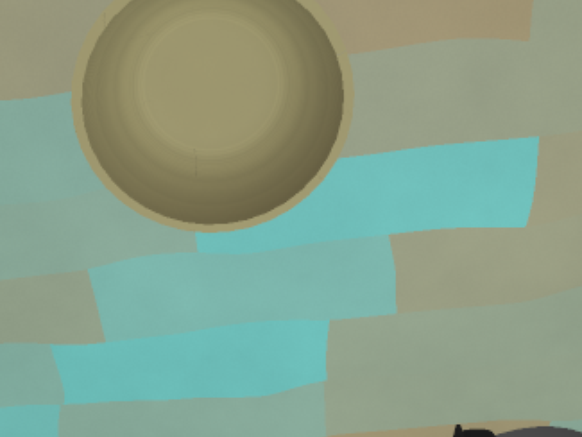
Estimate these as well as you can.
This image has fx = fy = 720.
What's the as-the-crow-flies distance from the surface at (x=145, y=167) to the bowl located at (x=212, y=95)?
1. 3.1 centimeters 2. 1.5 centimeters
1.
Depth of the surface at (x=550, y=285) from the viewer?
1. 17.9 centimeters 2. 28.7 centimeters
2.
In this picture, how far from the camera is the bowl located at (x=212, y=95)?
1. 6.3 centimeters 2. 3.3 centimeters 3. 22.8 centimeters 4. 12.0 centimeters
3.
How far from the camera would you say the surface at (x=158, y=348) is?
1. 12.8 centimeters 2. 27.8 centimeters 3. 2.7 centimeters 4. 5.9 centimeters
2.
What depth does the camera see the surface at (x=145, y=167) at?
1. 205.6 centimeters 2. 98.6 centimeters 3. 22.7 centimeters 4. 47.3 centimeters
3.
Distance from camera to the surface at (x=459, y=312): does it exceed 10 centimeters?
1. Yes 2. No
1.
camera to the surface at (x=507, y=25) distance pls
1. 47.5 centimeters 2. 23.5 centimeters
2.
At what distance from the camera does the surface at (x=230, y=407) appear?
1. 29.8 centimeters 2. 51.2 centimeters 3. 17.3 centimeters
1.
